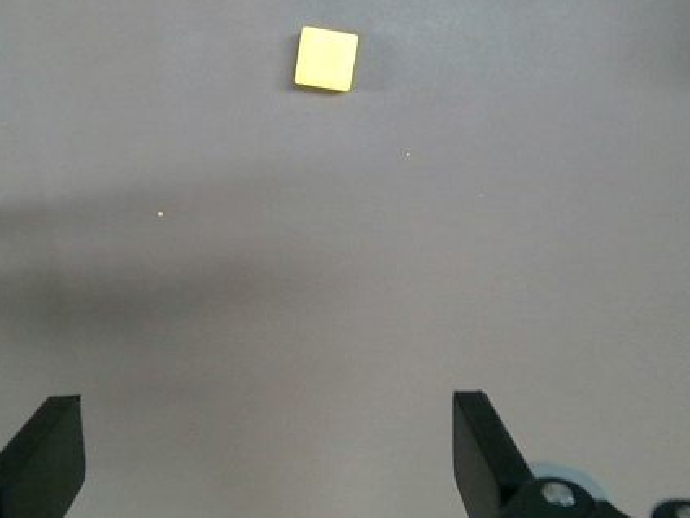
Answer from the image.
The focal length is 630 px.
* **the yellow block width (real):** 5 cm
